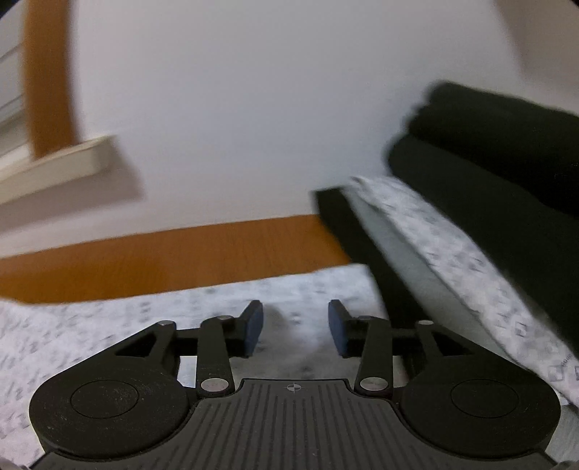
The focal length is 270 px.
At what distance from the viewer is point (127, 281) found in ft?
0.626

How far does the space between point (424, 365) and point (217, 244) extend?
0.203 m

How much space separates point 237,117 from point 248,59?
0.054 meters

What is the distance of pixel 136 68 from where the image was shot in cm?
16.7

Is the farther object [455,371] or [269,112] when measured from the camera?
[269,112]

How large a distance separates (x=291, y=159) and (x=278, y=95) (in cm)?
5.9

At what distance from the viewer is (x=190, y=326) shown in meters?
0.149

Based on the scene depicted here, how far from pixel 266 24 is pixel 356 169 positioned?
156mm

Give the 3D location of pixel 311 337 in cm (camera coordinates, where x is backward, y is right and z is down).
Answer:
(-14.9, 0.9, 5.3)

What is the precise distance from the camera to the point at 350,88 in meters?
0.199

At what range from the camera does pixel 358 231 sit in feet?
0.701

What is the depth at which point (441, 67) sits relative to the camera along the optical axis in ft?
0.586

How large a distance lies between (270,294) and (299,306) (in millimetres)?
21

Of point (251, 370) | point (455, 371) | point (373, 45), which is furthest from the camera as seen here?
point (373, 45)

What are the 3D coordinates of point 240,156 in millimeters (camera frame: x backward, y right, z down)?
(-233, -50, -81)

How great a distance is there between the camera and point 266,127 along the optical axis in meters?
0.220

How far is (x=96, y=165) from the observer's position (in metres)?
0.178

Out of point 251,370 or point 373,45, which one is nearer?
point 251,370

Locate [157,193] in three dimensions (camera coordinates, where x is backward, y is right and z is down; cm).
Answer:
(-24.3, -13.8, -5.1)

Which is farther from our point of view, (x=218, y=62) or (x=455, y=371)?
(x=218, y=62)

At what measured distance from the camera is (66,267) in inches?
7.90

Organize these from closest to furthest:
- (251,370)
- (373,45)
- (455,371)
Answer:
(455,371) < (251,370) < (373,45)

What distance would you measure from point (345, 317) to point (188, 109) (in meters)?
0.212
